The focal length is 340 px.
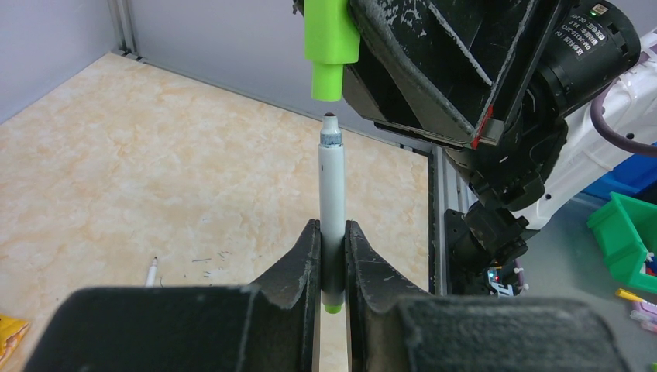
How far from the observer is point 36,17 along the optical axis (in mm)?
533

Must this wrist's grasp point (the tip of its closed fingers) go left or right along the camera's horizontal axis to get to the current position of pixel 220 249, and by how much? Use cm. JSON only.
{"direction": "left", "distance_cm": 15.9}

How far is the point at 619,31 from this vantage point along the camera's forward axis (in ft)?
0.620

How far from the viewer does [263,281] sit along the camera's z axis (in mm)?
84

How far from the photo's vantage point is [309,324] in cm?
8.1

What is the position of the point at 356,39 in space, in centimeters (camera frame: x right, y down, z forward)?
(0.6, -4.1, 9.2)

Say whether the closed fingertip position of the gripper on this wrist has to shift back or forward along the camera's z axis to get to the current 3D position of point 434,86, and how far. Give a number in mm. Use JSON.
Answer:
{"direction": "back", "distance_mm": 40}

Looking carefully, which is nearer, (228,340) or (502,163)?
(228,340)

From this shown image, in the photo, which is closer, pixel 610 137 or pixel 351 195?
pixel 610 137

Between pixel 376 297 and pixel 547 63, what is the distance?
0.198m

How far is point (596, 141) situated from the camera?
34.9 centimetres

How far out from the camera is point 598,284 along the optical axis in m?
0.602

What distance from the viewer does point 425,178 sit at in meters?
0.678

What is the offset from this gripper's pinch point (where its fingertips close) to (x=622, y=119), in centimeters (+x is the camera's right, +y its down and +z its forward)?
(23.8, -7.4, 12.4)

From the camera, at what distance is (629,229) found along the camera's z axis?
0.601 metres

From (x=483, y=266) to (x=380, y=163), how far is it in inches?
10.53

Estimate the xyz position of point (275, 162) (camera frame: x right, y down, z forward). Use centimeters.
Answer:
(-10.5, -4.2, 60.3)

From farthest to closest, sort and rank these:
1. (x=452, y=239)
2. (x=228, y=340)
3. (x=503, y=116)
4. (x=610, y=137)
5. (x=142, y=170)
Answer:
(x=452, y=239)
(x=142, y=170)
(x=610, y=137)
(x=503, y=116)
(x=228, y=340)

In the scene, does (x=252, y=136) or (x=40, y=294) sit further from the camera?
(x=252, y=136)

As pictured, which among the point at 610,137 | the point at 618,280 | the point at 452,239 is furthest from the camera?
the point at 618,280

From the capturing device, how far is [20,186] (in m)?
0.455

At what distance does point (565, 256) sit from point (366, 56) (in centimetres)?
69.0

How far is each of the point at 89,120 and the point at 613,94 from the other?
699 millimetres

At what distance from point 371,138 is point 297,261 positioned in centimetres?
65.0

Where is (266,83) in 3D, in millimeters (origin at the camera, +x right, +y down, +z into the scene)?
(-151, -231, 754)

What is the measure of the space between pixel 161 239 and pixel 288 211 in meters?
0.186

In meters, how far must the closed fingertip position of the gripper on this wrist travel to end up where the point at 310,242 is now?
0.032
